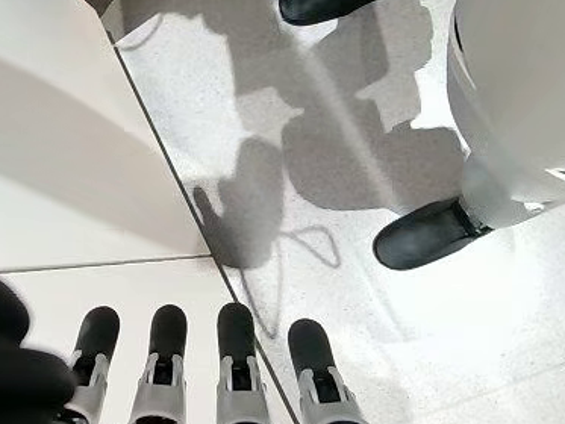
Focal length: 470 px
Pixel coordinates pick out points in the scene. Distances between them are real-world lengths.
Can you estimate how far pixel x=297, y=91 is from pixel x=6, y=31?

37.5 cm

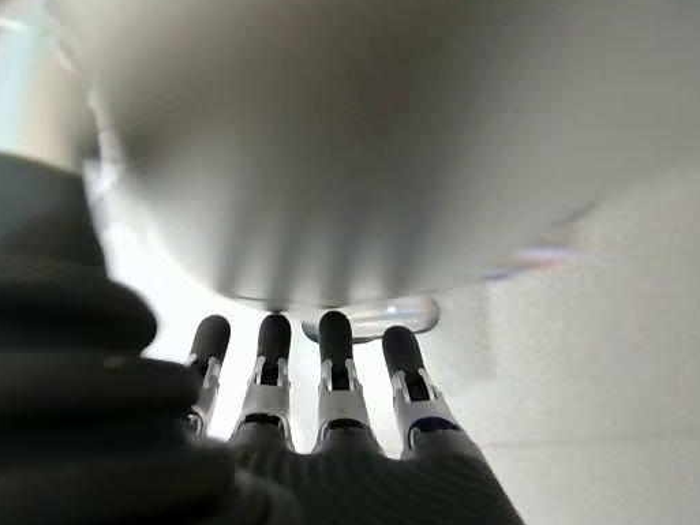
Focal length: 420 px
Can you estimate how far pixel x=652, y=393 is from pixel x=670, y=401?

2.3 cm

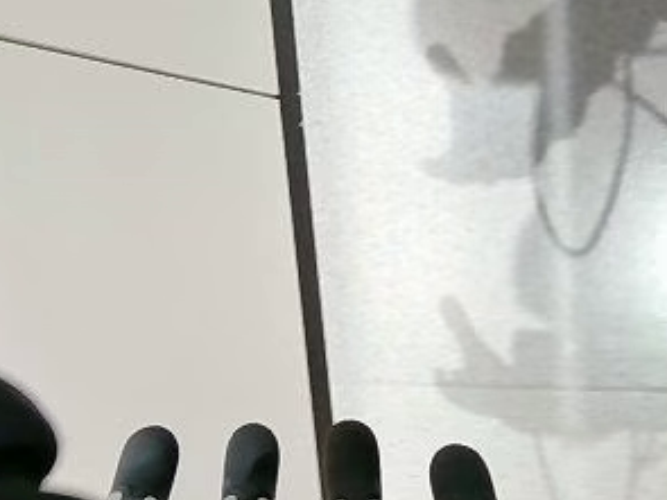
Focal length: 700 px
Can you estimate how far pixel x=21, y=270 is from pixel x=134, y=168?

11.4 cm

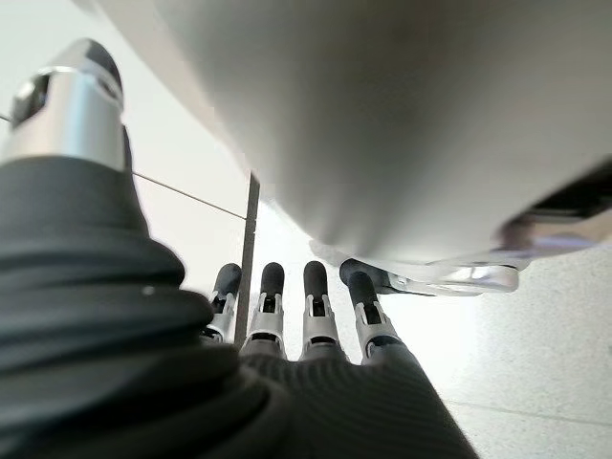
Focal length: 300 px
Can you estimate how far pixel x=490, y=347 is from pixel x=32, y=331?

61.5 cm

